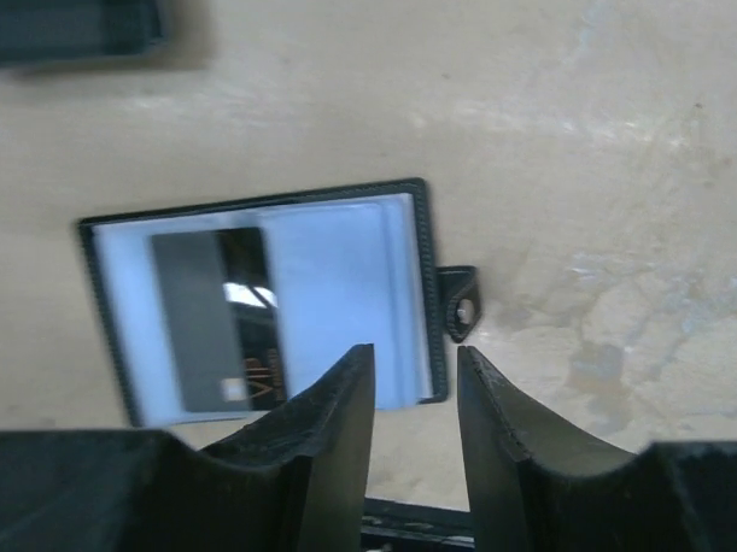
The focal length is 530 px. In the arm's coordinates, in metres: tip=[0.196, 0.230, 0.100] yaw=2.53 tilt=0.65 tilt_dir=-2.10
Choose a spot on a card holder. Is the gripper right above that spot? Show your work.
Card holder: pixel (247, 286)
Spot straight below the gripper: (429, 297)
Error right in the picture ~ -0.081 m
Error up in the picture ~ 0.006 m
Picture right, in the arm's axes = (cos(yaw), sin(yaw)) = (cos(2.53), sin(2.53)) = (-0.819, 0.574)
Picture up, in the arm's axes = (-sin(yaw), cos(yaw)) = (-0.574, -0.819)
Move = error right * picture right + error up * picture up = -0.081 * (-0.819, 0.574) + 0.006 * (-0.574, -0.819) = (0.063, -0.051) m
New position = tip + move = (0.196, 0.230) + (0.063, -0.051) = (0.259, 0.179) m
Length of the move = sqrt(0.063**2 + (-0.051)**2) = 0.081 m
Lined up (within 0.02 m)? 0.081 >= 0.02, so no
